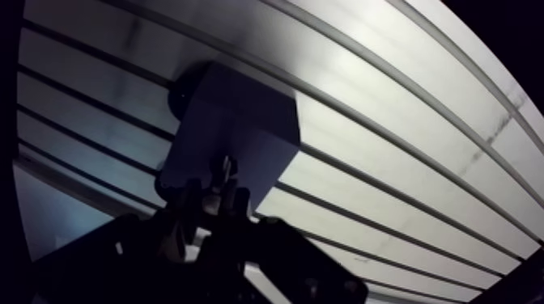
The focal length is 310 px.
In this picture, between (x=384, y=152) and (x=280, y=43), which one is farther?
(x=384, y=152)

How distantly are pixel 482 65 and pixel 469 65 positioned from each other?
1.3 cm

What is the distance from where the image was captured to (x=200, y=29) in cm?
21.7

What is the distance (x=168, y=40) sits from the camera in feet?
0.729

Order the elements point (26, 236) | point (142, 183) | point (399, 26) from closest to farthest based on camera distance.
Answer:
1. point (399, 26)
2. point (142, 183)
3. point (26, 236)

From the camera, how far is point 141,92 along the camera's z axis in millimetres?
249

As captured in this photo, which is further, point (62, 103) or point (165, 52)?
point (62, 103)

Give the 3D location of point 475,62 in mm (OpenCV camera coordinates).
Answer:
(181, -86, 218)

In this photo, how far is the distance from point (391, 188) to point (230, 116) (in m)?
0.209

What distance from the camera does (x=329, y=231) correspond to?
1.136 ft

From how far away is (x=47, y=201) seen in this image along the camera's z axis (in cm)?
32.2

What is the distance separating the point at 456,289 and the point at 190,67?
1.795 ft

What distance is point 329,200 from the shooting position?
0.316 meters

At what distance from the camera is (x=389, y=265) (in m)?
0.391

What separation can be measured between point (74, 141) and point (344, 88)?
273 millimetres

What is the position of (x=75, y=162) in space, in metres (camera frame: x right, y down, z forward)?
(-0.216, 0.002, 0.298)

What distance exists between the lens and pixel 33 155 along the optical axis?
11.68 inches

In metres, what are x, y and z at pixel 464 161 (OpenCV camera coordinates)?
(0.205, 0.001, 0.279)

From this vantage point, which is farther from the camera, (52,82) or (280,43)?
(52,82)

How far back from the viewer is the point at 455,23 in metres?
0.200

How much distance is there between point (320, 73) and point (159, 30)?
0.131m

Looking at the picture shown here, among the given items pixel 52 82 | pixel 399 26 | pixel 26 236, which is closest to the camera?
pixel 399 26

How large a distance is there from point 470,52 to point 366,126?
11.9 centimetres
